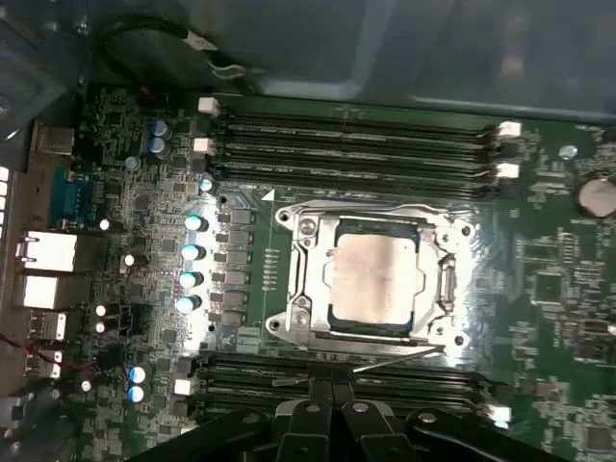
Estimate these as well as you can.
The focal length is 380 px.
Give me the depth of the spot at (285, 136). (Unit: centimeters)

20.1

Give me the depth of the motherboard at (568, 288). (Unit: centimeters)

19.9

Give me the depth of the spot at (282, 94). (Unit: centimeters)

20.4

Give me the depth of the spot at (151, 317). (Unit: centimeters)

19.7

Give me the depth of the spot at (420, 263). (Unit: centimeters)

19.2

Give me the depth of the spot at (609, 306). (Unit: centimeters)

19.8

